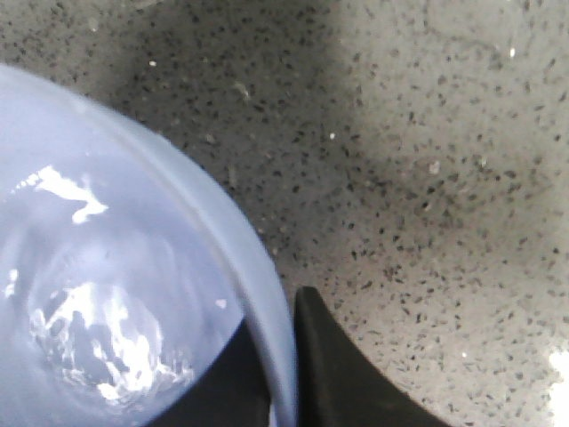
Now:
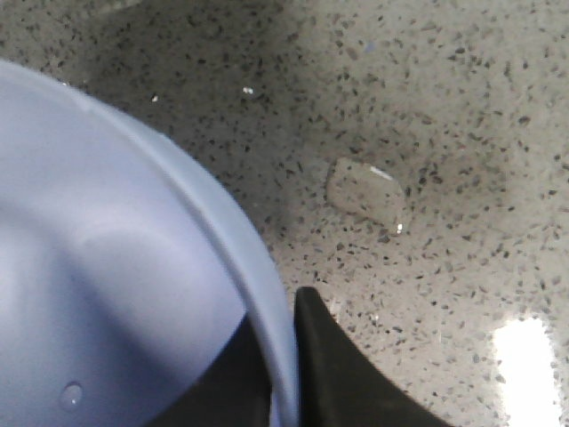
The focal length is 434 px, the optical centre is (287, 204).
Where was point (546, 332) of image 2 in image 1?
out of view
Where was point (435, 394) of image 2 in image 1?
[556, 251]
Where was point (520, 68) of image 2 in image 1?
out of view
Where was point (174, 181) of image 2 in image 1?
moved
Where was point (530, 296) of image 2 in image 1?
out of view
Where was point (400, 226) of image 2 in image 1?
[514, 51]
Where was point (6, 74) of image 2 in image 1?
moved
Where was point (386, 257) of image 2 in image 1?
[496, 90]
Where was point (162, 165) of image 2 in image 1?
moved
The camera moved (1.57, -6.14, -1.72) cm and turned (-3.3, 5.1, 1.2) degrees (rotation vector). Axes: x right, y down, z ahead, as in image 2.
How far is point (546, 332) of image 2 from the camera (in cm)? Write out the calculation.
Match in image 1: out of view, so can't triangulate
Depth ≈ 14.3 cm
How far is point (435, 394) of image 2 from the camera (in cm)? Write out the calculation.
Match in image 1: (556, 251)
Lens distortion: small
With the camera's turn undone = (556, 251) rotated by (3.3, -5.1, -1.2) degrees = (505, 219)
Disparity in y = 219 - 394 = -175 px
Pixels from centre = 219 - 204 = 15 px
Depth = (focal length · move down - pixels from centre · move ahead) / disparity = (434 · (-6.14) - 15 · (-1.72)) / (-175) = (-2664.76 - (-25.8)) / (-175) = -2638.96 / (-175) = 15.1 cm
